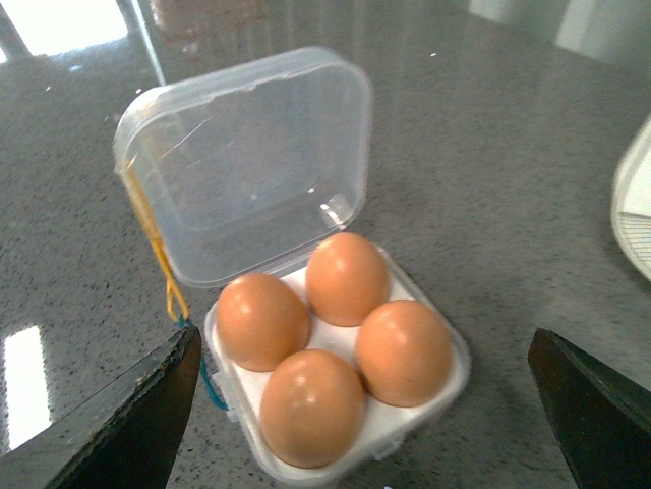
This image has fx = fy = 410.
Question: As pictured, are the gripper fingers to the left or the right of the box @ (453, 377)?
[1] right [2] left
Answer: [2] left

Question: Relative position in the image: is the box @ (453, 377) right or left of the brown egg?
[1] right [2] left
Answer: [1] right

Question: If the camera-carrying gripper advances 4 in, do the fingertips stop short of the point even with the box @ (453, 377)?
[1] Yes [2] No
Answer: [2] No

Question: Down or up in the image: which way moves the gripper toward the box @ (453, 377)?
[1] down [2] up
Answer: [1] down

